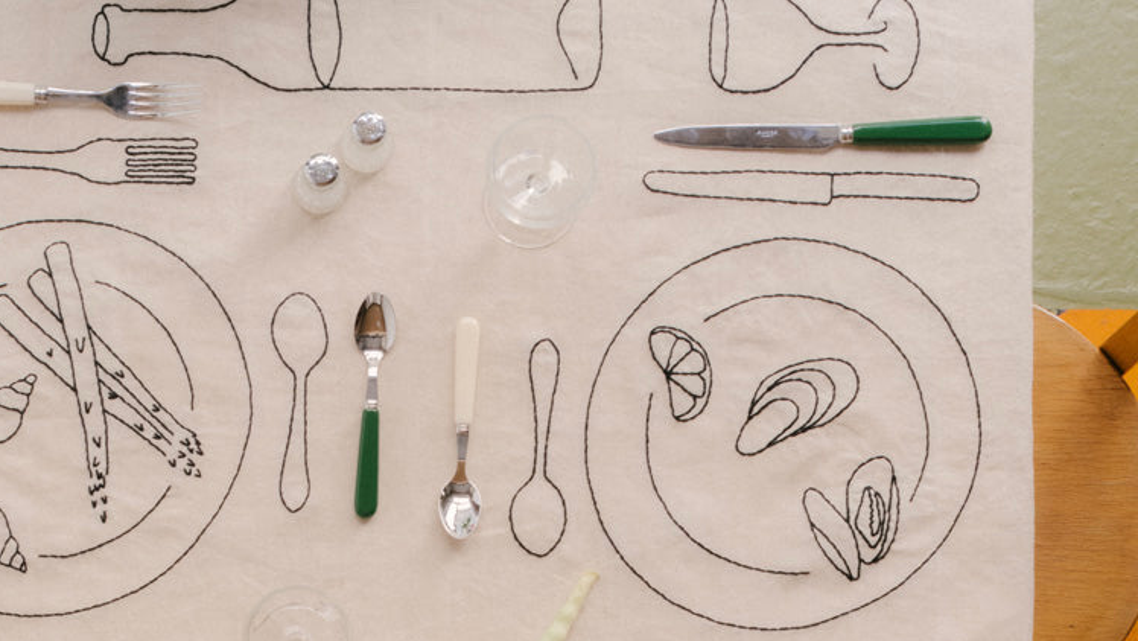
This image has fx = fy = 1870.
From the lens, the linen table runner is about 1.22 m away.
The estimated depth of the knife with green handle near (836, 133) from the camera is 1.22 m.
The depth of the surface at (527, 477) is 1.21 m.
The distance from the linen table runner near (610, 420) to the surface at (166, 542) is 0.30 m.
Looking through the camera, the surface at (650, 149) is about 1.23 m away.
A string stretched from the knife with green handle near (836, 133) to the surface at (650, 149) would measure 0.12 m.
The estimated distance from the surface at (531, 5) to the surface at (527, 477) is 0.31 m.
